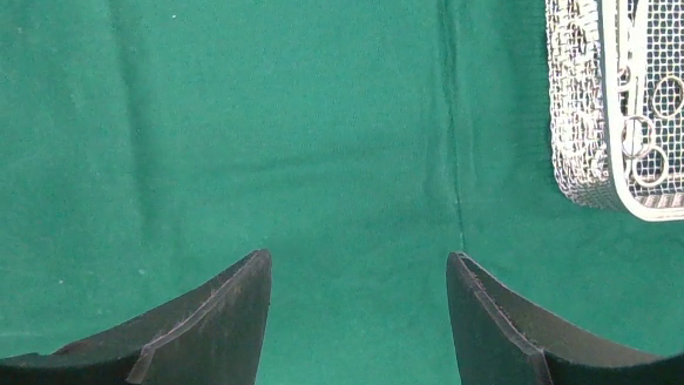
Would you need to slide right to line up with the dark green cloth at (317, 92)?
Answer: No.
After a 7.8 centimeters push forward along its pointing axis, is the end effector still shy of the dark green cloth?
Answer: Yes.
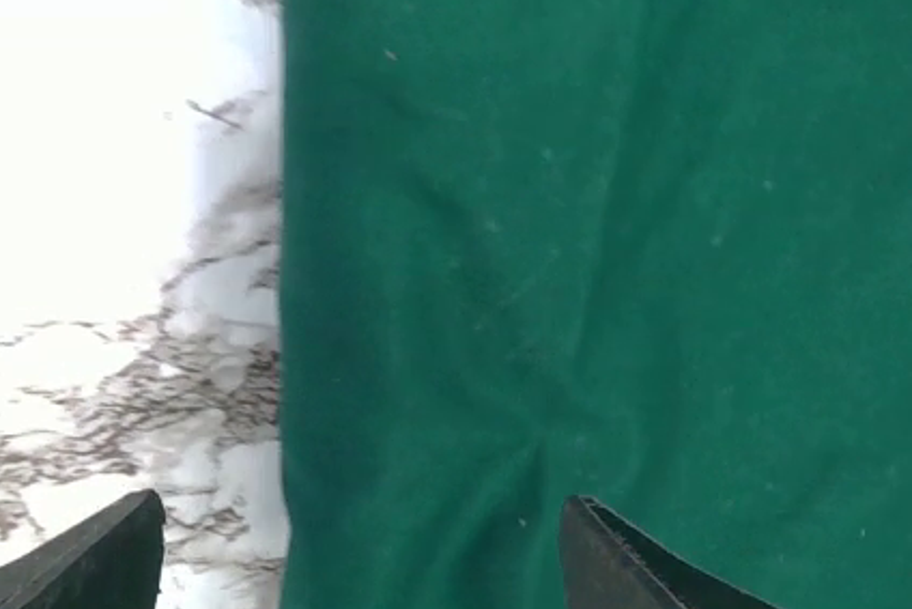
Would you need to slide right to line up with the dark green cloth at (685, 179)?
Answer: Yes.
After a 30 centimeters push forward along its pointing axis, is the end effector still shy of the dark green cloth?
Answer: No.
